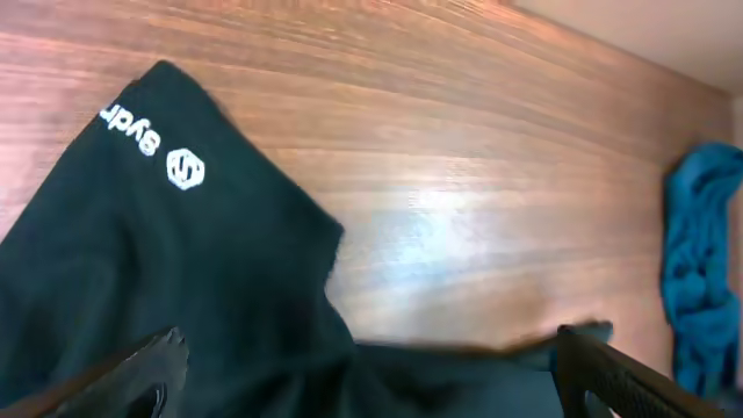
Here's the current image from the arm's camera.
Would you say the black garment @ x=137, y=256 is left or right of the gripper?
Left.

How much more forward travel do the fingers need to be level with the black garment?
0.076m.

